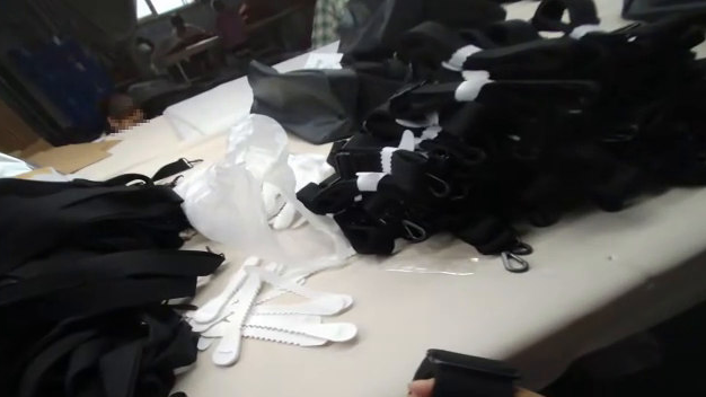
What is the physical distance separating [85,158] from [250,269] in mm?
1227

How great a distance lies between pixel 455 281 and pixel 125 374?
37.9 centimetres

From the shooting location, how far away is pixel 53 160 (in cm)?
132.7

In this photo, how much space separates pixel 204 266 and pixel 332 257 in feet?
0.629

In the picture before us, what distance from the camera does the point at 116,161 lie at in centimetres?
117.2

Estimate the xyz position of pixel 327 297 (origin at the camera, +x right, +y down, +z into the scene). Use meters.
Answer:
(-0.027, 0.157, 0.410)

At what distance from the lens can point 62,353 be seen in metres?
0.274

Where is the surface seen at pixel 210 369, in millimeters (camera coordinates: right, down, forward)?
(-155, 248, 326)

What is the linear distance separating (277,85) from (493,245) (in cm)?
77.0

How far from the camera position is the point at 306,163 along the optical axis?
0.714 m

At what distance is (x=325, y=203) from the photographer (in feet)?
1.640

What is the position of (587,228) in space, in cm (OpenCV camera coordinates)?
(27.1, 5.5, 48.3)

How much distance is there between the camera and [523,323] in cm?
35.4

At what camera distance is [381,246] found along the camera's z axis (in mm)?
475

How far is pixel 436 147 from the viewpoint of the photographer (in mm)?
479

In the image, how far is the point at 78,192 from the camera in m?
0.450
